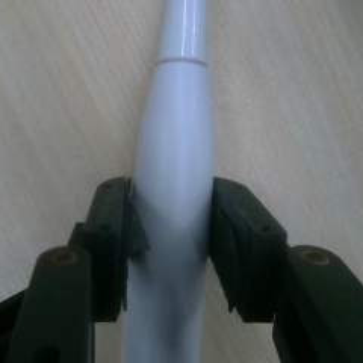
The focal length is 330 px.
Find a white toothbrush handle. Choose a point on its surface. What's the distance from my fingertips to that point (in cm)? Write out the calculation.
Where the fingertips would meet: pixel (164, 200), depth ~ 11.2 cm
White toothbrush handle: pixel (171, 188), depth ~ 8.4 cm
Forward = object depth - fingertip depth = 8.4 - 11.2 = -2.8 cm
Right of the fingertips ~ 0.0 cm
Down from the fingertips ~ -0.5 cm
Total distance = sqrt(forward**2 + right**2 + down**2) = sqrt((-2.8)**2 + 0.0**2 + (-0.5)**2) = 2.8 cm
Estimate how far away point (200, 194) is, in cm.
8.6
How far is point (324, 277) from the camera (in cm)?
6.1
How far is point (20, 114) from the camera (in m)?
0.12
